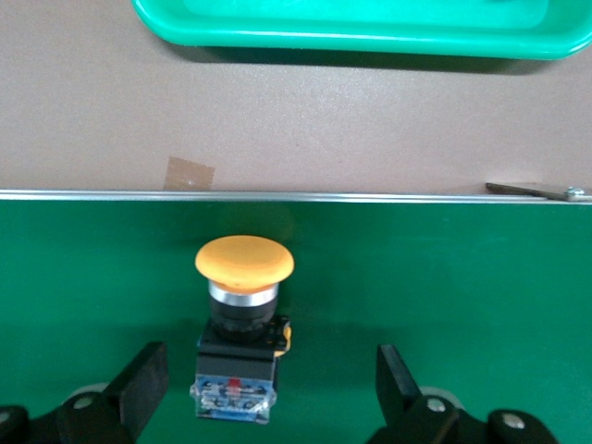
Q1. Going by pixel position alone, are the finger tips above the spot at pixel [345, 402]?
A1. Yes

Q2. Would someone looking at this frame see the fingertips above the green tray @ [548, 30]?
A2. No

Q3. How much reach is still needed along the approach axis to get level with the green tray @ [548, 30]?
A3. 5.0 centimetres

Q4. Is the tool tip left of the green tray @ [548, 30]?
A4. Yes

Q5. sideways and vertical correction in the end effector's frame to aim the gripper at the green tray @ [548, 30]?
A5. Right 14.9 centimetres, then up 16.2 centimetres

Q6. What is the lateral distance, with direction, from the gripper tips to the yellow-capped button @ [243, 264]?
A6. Left 1.1 centimetres

